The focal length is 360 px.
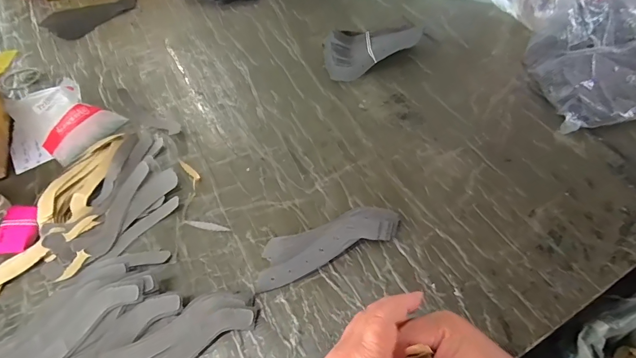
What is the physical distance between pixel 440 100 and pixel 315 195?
27.5cm

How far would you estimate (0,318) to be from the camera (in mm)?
427

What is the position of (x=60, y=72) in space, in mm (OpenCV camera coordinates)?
(-487, -201, 679)

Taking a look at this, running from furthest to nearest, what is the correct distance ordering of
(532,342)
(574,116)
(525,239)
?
1. (574,116)
2. (525,239)
3. (532,342)

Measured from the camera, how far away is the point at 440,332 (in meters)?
0.277

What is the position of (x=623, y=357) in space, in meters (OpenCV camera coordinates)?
(0.530, 0.310, 0.624)

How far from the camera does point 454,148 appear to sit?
1.758ft

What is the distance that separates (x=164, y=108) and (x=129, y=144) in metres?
0.094

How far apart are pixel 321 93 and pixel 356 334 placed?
43.7 cm

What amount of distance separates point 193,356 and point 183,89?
44.4 centimetres

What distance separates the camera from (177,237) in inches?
18.95

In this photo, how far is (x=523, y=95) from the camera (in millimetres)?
596

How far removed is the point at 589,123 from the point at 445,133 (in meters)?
0.201

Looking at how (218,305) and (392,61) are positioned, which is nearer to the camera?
(218,305)

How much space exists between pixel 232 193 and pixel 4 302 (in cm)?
30.0

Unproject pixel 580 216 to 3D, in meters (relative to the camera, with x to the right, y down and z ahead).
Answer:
(0.339, 0.048, 0.463)

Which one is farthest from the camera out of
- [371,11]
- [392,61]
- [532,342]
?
[371,11]

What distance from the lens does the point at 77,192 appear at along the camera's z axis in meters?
0.502

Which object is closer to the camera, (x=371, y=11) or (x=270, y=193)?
(x=270, y=193)

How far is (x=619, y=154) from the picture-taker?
512 millimetres

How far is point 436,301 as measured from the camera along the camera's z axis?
0.417m

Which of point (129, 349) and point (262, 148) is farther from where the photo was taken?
point (262, 148)

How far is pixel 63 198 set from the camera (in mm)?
495
